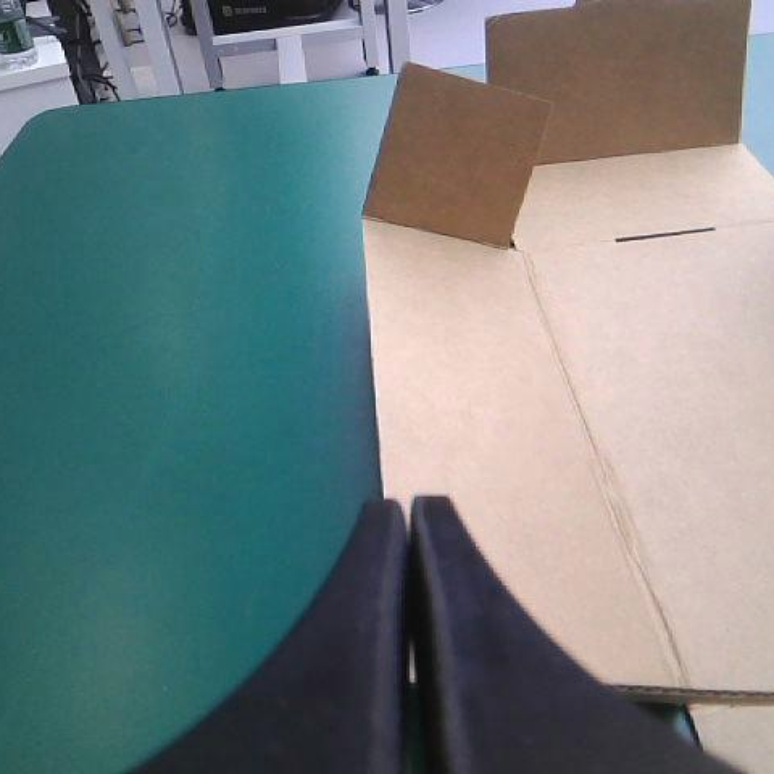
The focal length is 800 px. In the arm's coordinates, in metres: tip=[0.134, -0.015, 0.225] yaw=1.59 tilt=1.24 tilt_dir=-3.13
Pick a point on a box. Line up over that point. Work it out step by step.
Box: at (697, 405)
Going straight down, the gripper lands: below the image
Gap right in the image ≈ 0.138 m
Gap up in the image ≈ 0.193 m
Image right, in the arm's axes = (cos(yaw), sin(yaw)) = (cos(1.59), sin(1.59)) = (-0.019, 1.000)
Image up, in the arm's axes = (-sin(yaw), cos(yaw)) = (-1.000, -0.019)
Move = gap right × image right + gap up × image up = 0.138 × (-0.019, 1.000) + 0.193 × (-1.000, -0.019) = (-0.196, 0.134) m
Goal = tip + move = (0.134, -0.015) + (-0.196, 0.134) = (-0.062, 0.119) m
Length of the move = √((-0.196)² + 0.134²) = 0.237 m
Lined up already (within 0.02 m)? 0.237 ≥ 0.02, so no
